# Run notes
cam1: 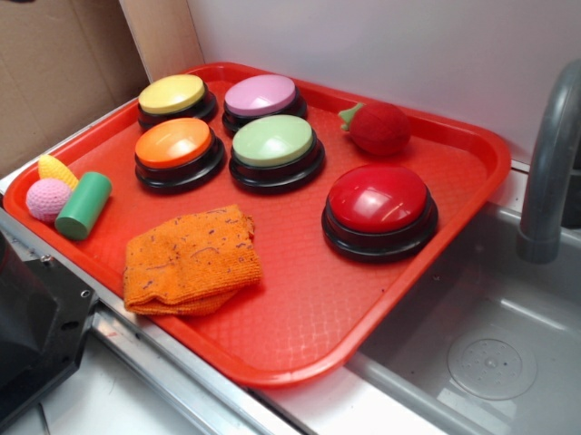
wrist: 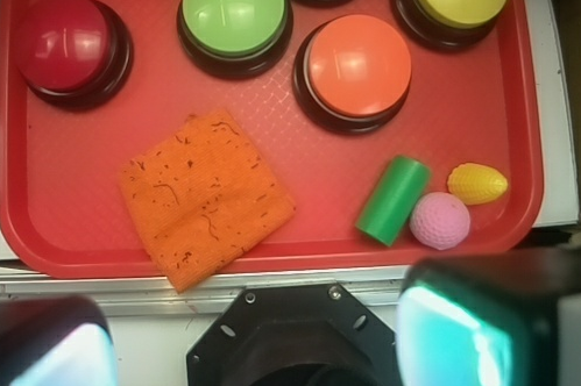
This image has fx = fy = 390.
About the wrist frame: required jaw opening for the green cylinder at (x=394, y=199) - 0.030 metres
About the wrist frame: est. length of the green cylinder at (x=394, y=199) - 0.062 metres
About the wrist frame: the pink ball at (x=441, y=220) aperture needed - 0.040 metres
